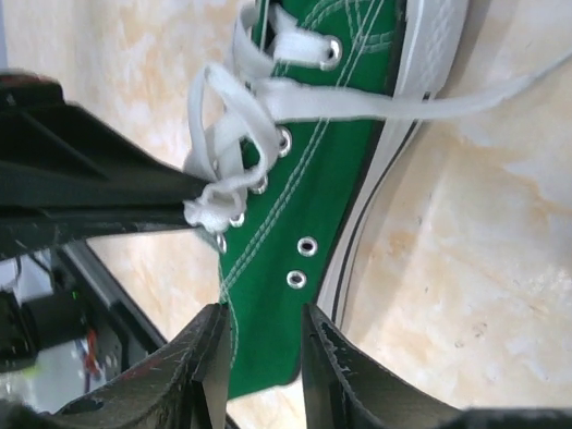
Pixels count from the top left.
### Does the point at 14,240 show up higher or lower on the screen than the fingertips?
In the picture, the point at 14,240 appears higher than the fingertips.

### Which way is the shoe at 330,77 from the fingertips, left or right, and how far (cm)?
About 2.3 centimetres to the right.

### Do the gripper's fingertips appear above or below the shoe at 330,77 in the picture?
The gripper's fingertips appear below the shoe at 330,77 in the picture.

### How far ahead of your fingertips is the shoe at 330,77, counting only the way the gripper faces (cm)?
6.7 centimetres from the fingertips.

